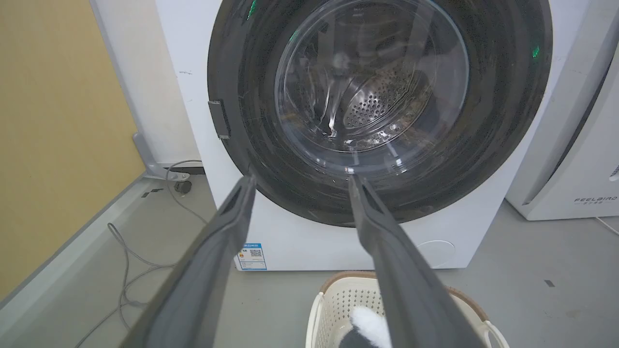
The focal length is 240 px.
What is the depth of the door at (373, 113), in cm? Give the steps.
Physical span ≈ 47.6 cm
Edges: (218, 113), (536, 113)
Apparent span = 536 − 218 = 318 px
Depth = focal length × physical span / apparent span = 240 × 47.6 / 318 = 35.9 cm
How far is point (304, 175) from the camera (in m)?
0.448
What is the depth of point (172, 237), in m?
0.805
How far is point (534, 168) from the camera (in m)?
0.708
